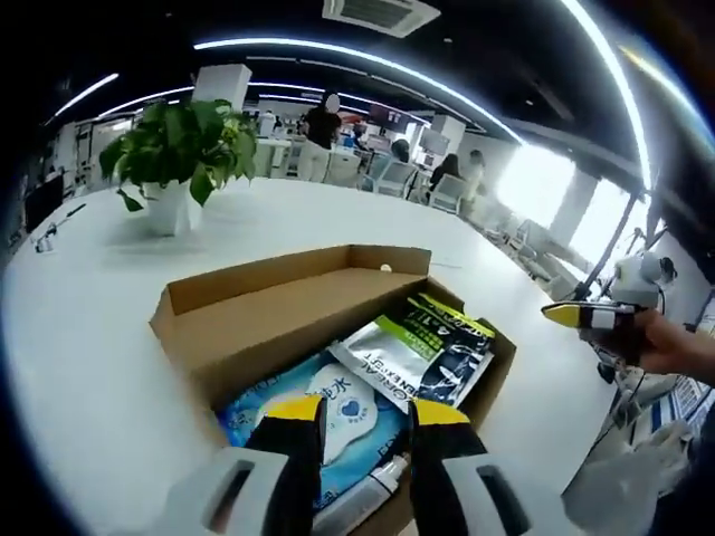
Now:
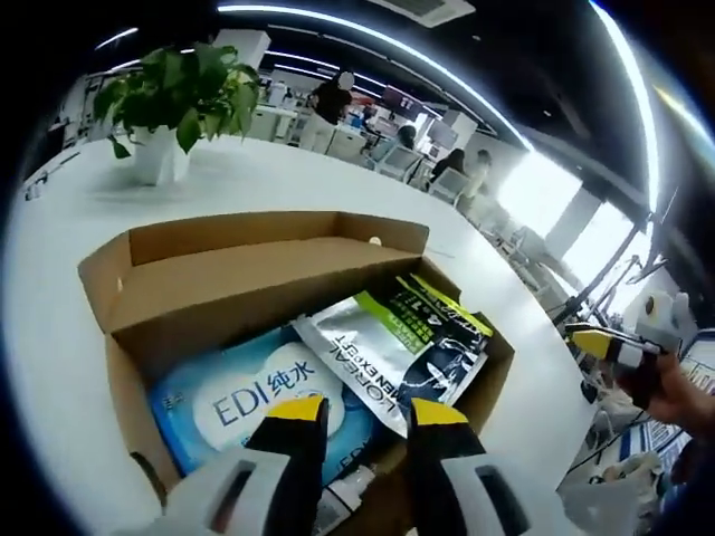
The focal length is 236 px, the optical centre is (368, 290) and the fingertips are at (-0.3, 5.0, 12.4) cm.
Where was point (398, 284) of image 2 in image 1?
[409, 304]
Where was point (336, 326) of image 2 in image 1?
[363, 347]
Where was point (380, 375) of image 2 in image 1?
[403, 380]
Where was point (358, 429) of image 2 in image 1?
[390, 425]
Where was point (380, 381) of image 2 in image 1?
[403, 385]
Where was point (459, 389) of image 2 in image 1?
[468, 385]
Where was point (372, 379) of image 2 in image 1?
[397, 384]
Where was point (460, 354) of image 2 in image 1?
[468, 356]
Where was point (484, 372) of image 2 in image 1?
[491, 369]
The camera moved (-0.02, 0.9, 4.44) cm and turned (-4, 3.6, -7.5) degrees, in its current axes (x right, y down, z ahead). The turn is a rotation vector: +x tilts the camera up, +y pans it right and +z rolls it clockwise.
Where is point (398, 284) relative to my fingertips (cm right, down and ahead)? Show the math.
In image 1: (409, 304)
Lens distortion: small
With the camera's turn undone = (409, 304) rotated by (4, -3.6, 7.5) degrees = (393, 292)
Parallax in y = 292 - 284 = 8 px, too small to triangulate
Depth by eye ≈ 24.2 cm
Right of the camera = (x - centre x) * depth / focal length = (398 - 368) * 24.2 / 236 = 3.1 cm
Down from the camera = (y - centre y) * depth / focal length = (284 - 290) * 24.2 / 236 = -0.6 cm
Offset = (right, down, depth) - fingertips = (3.1, -0.6, 24.2) - (-0.3, 5.0, 12.4) = (3.4, -5.6, 11.8) cm
Between the fingers? no
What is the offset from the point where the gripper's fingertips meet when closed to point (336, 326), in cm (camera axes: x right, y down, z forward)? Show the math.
In image 1: (363, 347)
Lens distortion: small
With the camera's turn undone = (363, 347) rotated by (4, -3.6, 7.5) degrees = (342, 328)
Parallax in x = 342 - 336 = 6 px, too small to triangulate
Depth by eye ≈ 17.6 cm
Right of the camera = (x - centre x) * depth / focal length = (336 - 368) * 17.6 / 236 = -2.4 cm
Down from the camera = (y - centre y) * depth / focal length = (326 - 290) * 17.6 / 236 = 2.7 cm
Offset = (right, down, depth) - fingertips = (-2.4, 2.7, 17.6) - (-0.3, 5.0, 12.4) = (-2.1, -2.3, 5.2) cm
Between the fingers? no
